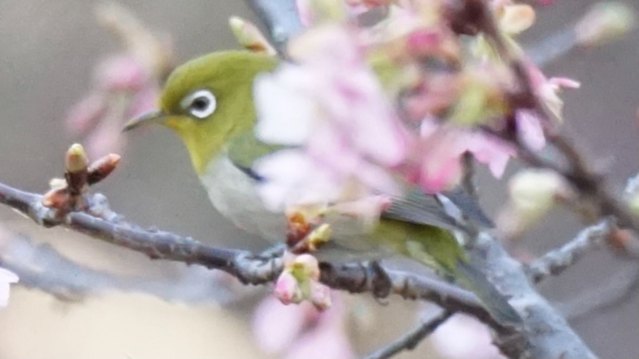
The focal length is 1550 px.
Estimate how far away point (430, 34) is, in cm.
22.8
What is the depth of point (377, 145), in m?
0.24
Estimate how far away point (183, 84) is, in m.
0.38
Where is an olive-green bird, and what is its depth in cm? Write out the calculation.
Position in the image: (233, 179)
Endpoints: (163, 92), (517, 316)
Span in pixels = √((517 − 163)² + (316 − 92)²) = 419 px
True span ≈ 10.2 cm
Depth = focal length × true span / span in pixels = 1550 × 10.2 / 419 = 37.7 cm
